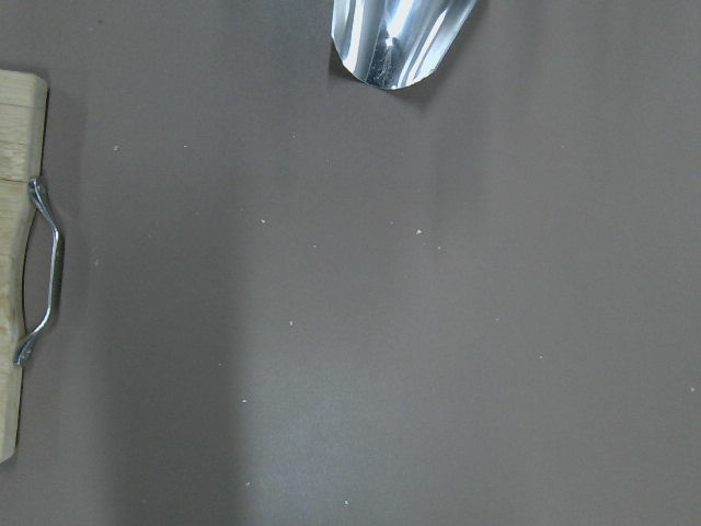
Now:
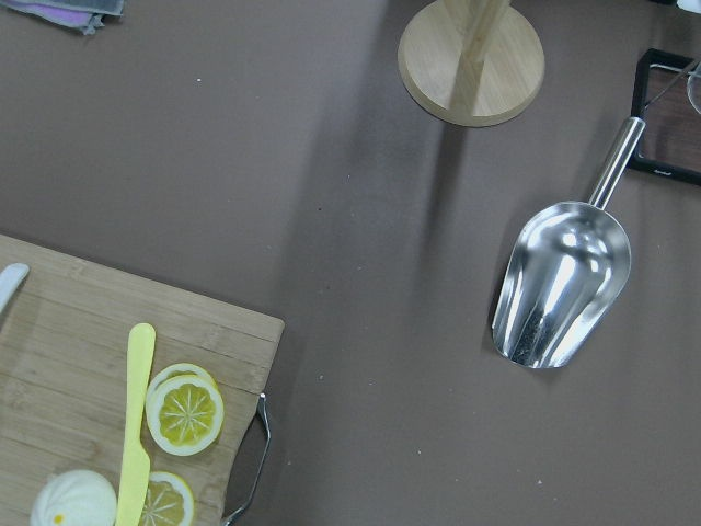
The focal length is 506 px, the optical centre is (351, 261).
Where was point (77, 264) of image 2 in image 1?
out of view
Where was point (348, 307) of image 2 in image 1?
[135, 45]
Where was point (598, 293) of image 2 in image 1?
out of view
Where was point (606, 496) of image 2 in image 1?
[501, 235]
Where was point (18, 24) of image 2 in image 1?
out of view
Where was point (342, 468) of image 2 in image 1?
[167, 256]
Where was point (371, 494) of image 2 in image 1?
[210, 281]
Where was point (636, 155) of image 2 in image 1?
out of view
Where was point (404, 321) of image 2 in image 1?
[217, 53]
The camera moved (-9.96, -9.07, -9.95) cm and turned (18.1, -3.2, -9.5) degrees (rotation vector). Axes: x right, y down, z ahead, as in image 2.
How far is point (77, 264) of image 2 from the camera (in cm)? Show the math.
In image 1: out of view, so can't triangulate
Estimated depth ≈ 44.1 cm
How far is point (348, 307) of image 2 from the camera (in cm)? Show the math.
In image 1: (135, 45)
Lens distortion: small
Without the rotation = (135, 45) rotated by (-18.1, 3.2, 9.5) degrees = (206, 192)
Disparity in x = 206 − 348 = -142 px
Pixels from centre = 206 − 351 = -145 px
Depth = (focal length × move right − pixels from centre × move ahead) / disparity = (506 × (-9.96) − (-145) × (-9.95)) / (-142) = (-5039.76 − 1442.75) / (-142) = -6482.51 / (-142) = 45.7 cm
